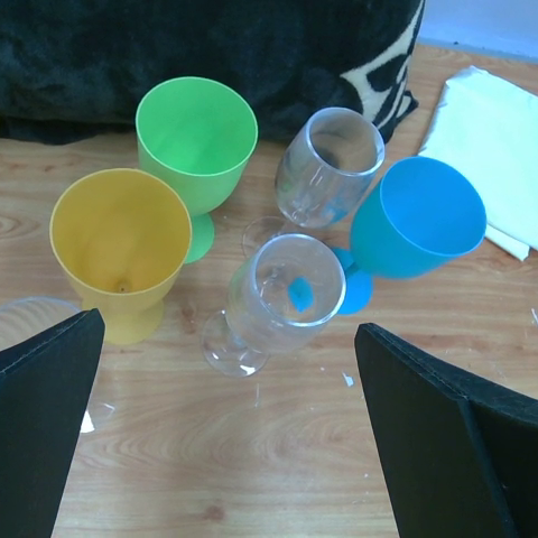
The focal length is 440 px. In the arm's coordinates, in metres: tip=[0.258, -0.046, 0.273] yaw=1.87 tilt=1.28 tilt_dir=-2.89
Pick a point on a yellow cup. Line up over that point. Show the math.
Yellow cup: at (119, 230)
Where the gripper would land: (174, 408)
Offset right in the picture: about -0.058 m
Offset up in the picture: about 0.115 m
Picture right, in the arm's axes = (cos(yaw), sin(yaw)) = (cos(1.87), sin(1.87)) = (-0.295, 0.956)
Picture up, in the arm's axes = (-sin(yaw), cos(yaw)) = (-0.956, -0.295)
Move = offset right * picture right + offset up * picture up = -0.058 * (-0.295, 0.956) + 0.115 * (-0.956, -0.295) = (-0.093, -0.089) m
Target = tip + move = (0.258, -0.046) + (-0.093, -0.089) = (0.165, -0.135) m
Distance to move = sqrt((-0.093)^2 + (-0.089)^2) = 0.129 m
Lined up already (within 0.02 m)? 0.129 >= 0.02, so no
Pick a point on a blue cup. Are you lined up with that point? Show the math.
Blue cup: at (423, 218)
Where the gripper would land: (174, 408)
Offset right in the picture: about 0.182 m
Offset up in the picture: about 0.146 m
Picture right, in the arm's axes = (cos(yaw), sin(yaw)) = (cos(1.87), sin(1.87)) = (-0.295, 0.956)
Picture up, in the arm's axes = (-sin(yaw), cos(yaw)) = (-0.956, -0.295)
Move = offset right * picture right + offset up * picture up = 0.182 * (-0.295, 0.956) + 0.146 * (-0.956, -0.295) = (-0.193, 0.131) m
Target = tip + move = (0.258, -0.046) + (-0.193, 0.131) = (0.065, 0.085) m
Distance to move = sqrt((-0.193)^2 + 0.131^2) = 0.233 m
Lined up (within 0.02 m)? 0.233 >= 0.02, so no
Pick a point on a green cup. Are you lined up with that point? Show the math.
Green cup: at (196, 128)
Where the gripper would land: (174, 408)
Offset right in the picture: about -0.007 m (as if seen from straight overhead; perspective puts the point's pixel right of the landing spot)
Offset up in the picture: about 0.204 m
Picture right, in the arm's axes = (cos(yaw), sin(yaw)) = (cos(1.87), sin(1.87)) = (-0.295, 0.956)
Picture up, in the arm's axes = (-sin(yaw), cos(yaw)) = (-0.956, -0.295)
Move = offset right * picture right + offset up * picture up = -0.007 * (-0.295, 0.956) + 0.204 * (-0.956, -0.295) = (-0.193, -0.067) m
Target = tip + move = (0.258, -0.046) + (-0.193, -0.067) = (0.065, -0.113) m
Distance to move = sqrt((-0.193)^2 + (-0.067)^2) = 0.204 m
Lined up (within 0.02 m)? 0.204 >= 0.02, so no
